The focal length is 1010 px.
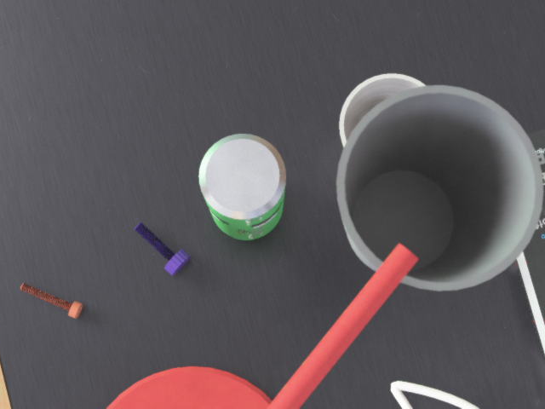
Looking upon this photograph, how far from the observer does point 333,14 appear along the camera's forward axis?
76.5cm

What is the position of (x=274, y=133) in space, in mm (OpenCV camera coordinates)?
(2, -53, 752)

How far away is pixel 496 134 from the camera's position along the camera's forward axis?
15.25 inches

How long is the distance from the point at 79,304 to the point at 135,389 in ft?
0.240

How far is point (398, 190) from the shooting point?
474mm

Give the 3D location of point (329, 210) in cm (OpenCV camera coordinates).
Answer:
(4.2, 0.5, 74.4)

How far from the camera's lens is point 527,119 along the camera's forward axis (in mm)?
754

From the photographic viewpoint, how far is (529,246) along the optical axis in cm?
71.2

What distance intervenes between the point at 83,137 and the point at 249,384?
0.219 m

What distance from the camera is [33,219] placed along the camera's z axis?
2.436 ft

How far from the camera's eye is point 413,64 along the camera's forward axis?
0.760 meters

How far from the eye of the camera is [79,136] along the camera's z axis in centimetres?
75.1

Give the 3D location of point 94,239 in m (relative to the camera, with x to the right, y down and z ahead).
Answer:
(-0.129, 0.026, 0.741)

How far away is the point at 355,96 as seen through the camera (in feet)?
2.206
